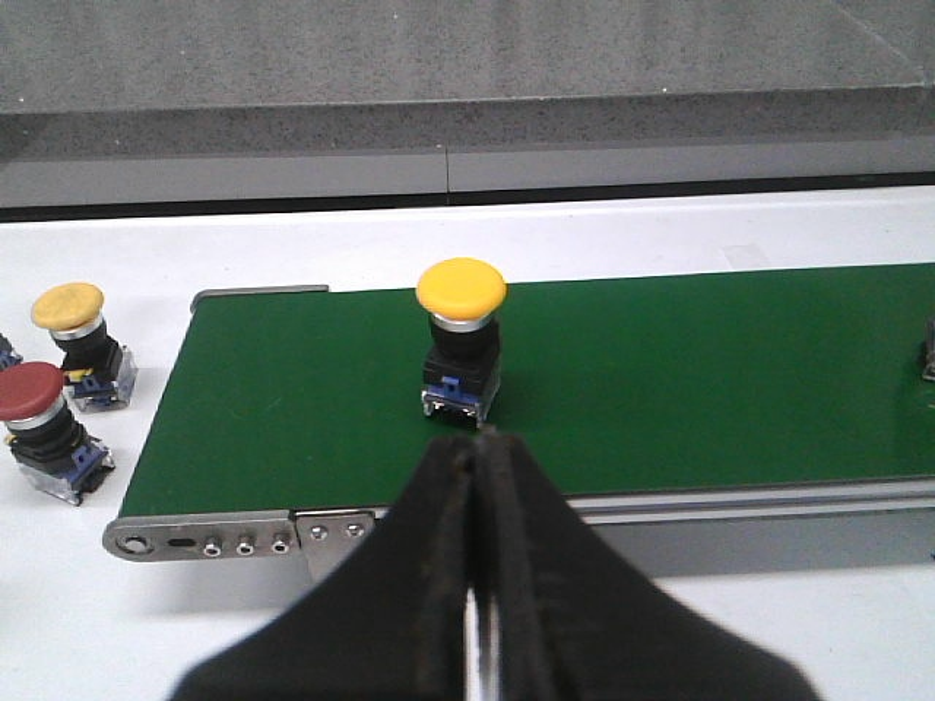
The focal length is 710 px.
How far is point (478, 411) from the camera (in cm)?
32.8
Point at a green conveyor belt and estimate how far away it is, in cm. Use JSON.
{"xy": [777, 376], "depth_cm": 36.0}
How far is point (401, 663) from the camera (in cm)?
6.1
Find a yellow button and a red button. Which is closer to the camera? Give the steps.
Yellow button: at (462, 288), depth ≈ 30.0 cm
Red button: at (31, 386), depth ≈ 35.6 cm
Compare the depths: 30.0 < 35.6
Answer: yellow button
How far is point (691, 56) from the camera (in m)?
0.60
